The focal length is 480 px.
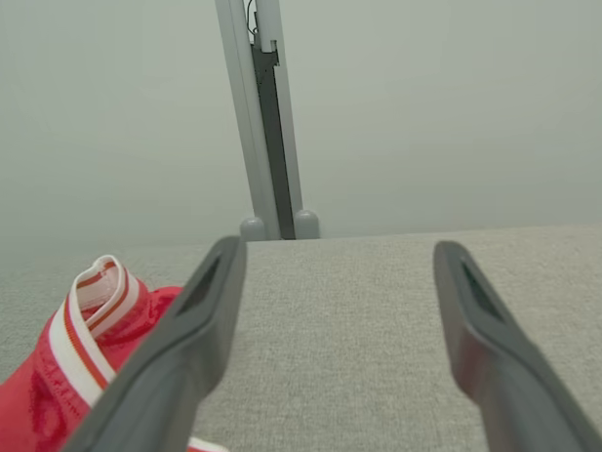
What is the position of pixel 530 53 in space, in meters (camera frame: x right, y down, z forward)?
(0.313, -0.236, 0.643)

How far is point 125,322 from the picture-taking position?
264mm

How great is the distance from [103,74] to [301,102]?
276 millimetres

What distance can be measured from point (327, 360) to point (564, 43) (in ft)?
1.951

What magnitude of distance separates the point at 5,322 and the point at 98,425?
34.3cm

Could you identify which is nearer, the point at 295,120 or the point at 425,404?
the point at 425,404

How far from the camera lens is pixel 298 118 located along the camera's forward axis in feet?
2.349

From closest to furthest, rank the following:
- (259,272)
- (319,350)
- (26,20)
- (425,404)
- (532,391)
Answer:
1. (532,391)
2. (425,404)
3. (319,350)
4. (259,272)
5. (26,20)

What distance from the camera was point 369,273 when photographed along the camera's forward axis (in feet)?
1.169

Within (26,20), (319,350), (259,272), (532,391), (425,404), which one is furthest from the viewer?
(26,20)

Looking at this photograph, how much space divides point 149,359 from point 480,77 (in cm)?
68.5

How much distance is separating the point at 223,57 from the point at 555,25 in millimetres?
449

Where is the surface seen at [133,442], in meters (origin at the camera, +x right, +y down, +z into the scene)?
(-0.023, 0.030, 0.065)

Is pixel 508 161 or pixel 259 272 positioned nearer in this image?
pixel 259 272

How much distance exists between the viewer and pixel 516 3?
62.4 centimetres

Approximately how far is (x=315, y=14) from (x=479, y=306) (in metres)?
0.645

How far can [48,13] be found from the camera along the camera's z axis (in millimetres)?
685

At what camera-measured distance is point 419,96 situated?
0.682 m

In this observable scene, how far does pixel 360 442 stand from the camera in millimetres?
217

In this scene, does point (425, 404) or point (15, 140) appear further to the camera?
point (15, 140)

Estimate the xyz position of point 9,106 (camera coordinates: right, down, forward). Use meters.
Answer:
(-0.415, -0.169, 0.735)

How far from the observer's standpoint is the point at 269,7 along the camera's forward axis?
26.33 inches

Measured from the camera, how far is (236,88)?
70.5 centimetres
